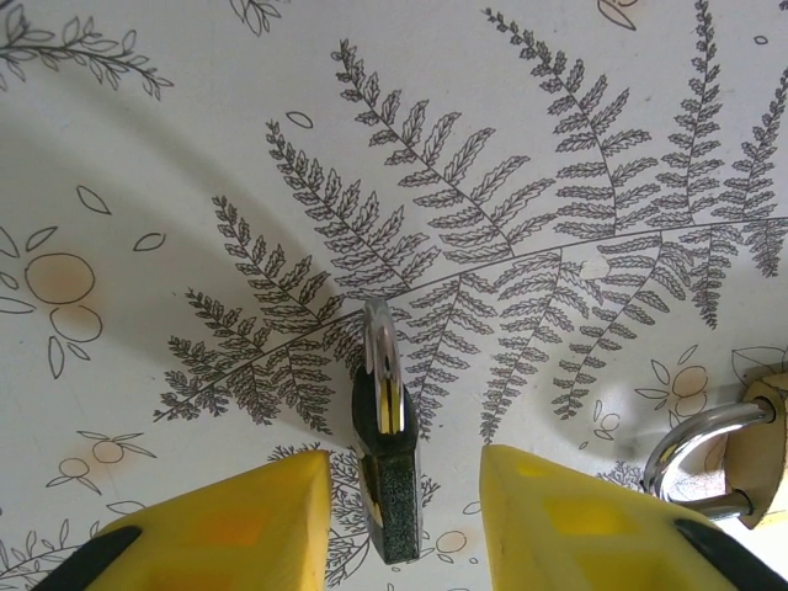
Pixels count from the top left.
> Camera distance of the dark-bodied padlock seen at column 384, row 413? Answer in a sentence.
Seen from the camera, the dark-bodied padlock seen at column 384, row 413 lies at a depth of 10.0 centimeters.
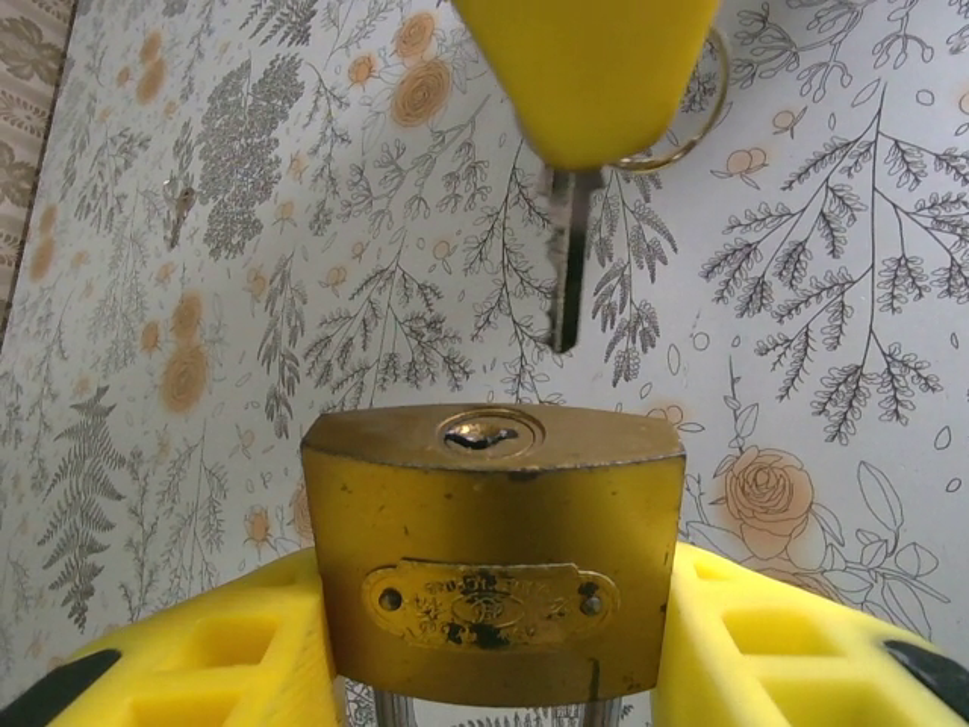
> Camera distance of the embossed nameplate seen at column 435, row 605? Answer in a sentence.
Seen from the camera, the embossed nameplate seen at column 435, row 605 lies at a depth of 7.3 centimeters.
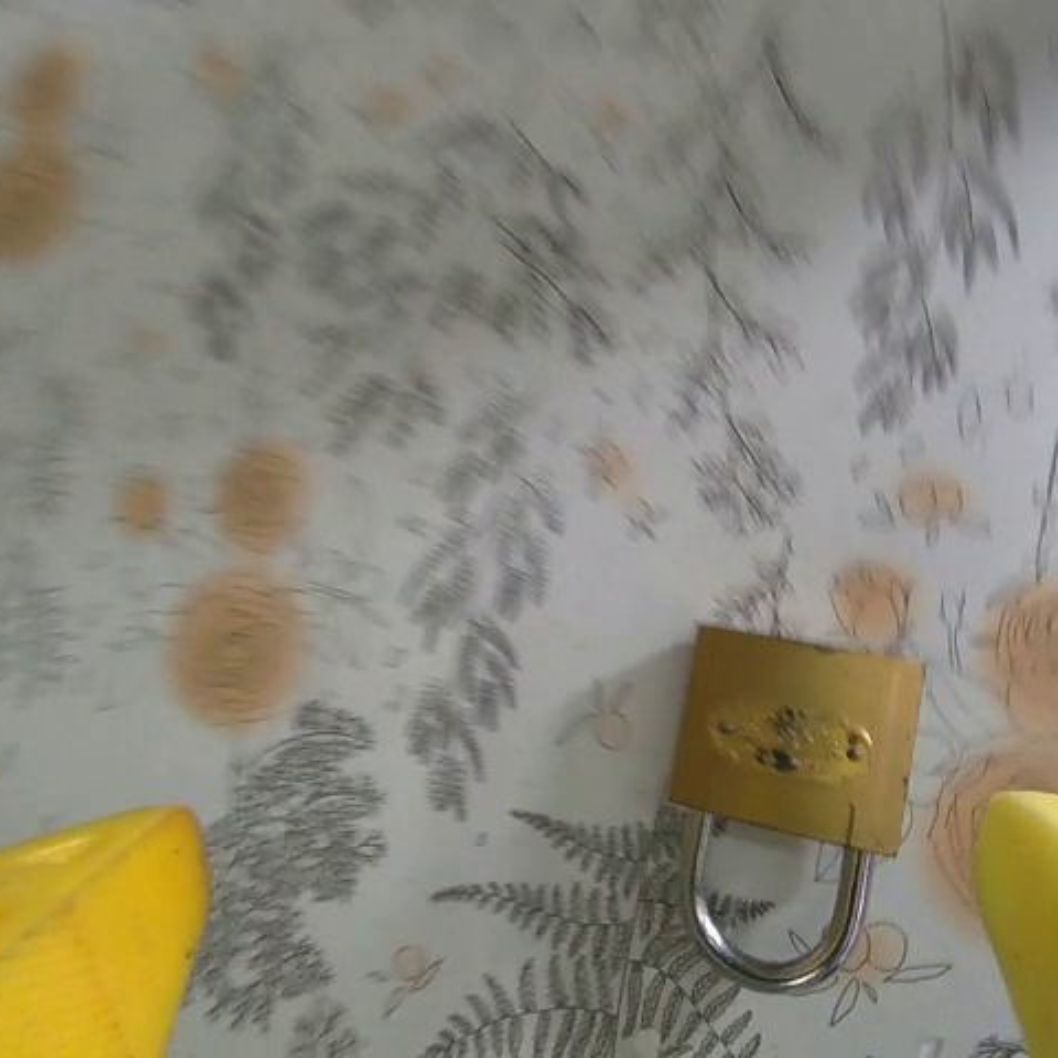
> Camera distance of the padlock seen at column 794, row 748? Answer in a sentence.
Seen from the camera, the padlock seen at column 794, row 748 lies at a depth of 17.4 centimeters.
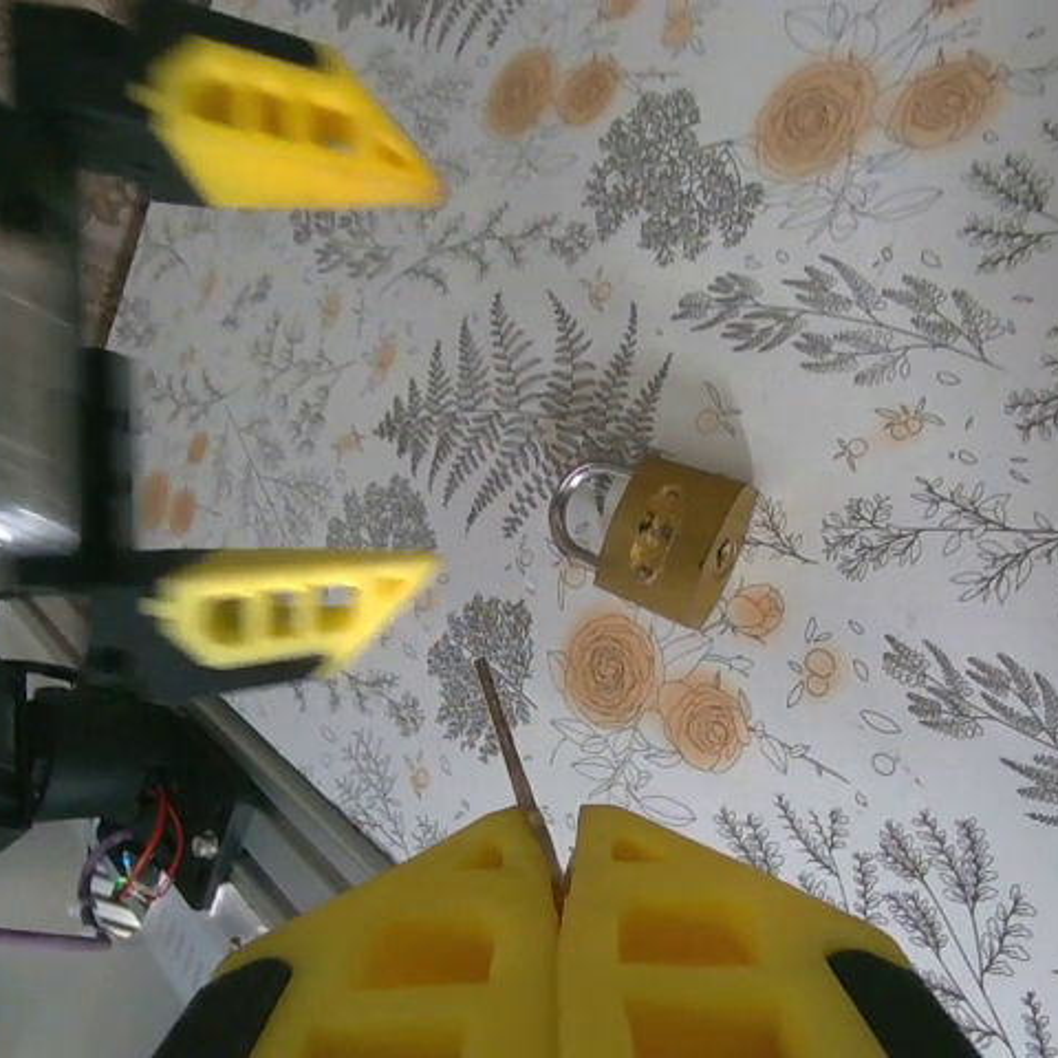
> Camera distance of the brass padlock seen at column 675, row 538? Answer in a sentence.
Seen from the camera, the brass padlock seen at column 675, row 538 lies at a depth of 26.7 centimeters.
